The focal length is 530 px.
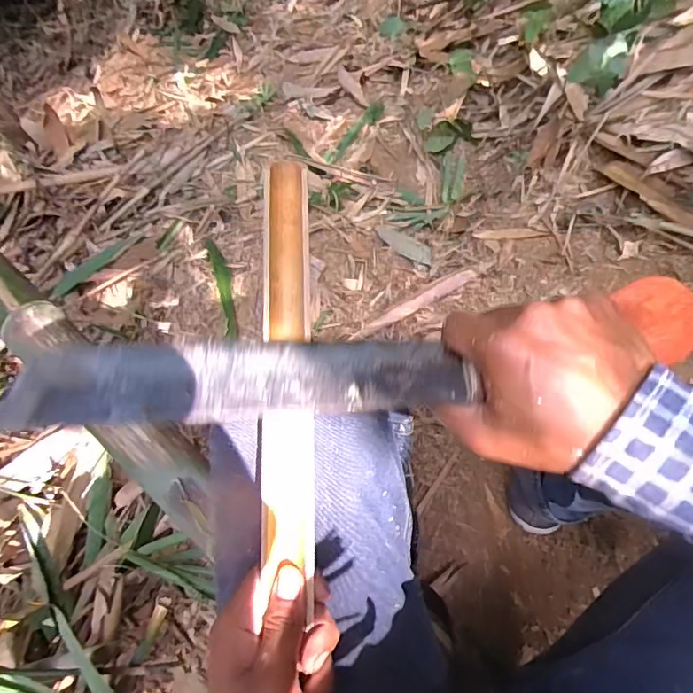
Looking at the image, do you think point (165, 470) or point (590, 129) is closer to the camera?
point (165, 470)

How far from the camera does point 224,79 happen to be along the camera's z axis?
2.18 m

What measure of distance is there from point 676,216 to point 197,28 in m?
2.41

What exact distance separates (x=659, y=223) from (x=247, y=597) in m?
0.81

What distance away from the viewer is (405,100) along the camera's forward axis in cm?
145.3

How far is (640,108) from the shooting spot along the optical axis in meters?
0.93

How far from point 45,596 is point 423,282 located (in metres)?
0.80

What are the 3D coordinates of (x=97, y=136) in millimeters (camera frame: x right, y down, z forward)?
(-888, -745, 1903)

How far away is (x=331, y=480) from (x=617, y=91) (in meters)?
0.98

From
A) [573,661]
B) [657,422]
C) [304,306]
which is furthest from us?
[573,661]

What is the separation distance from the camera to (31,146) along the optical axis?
182.4 centimetres

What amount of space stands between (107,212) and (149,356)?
54.51 inches

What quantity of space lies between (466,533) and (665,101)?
0.79 m

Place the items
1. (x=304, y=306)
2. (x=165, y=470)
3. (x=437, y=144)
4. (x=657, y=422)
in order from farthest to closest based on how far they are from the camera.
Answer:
(x=437, y=144)
(x=165, y=470)
(x=304, y=306)
(x=657, y=422)

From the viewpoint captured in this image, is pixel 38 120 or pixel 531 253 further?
pixel 38 120

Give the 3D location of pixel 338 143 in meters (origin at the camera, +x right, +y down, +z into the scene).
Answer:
(-0.022, -0.577, 1.526)

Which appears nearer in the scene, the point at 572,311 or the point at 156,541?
the point at 572,311

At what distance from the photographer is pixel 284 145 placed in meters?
1.66

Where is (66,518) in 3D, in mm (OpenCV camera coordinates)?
(-417, 257, 765)

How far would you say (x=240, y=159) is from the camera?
5.576 feet

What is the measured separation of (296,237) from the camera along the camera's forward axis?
1.058 ft

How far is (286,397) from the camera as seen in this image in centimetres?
28.1

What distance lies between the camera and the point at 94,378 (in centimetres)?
28.1
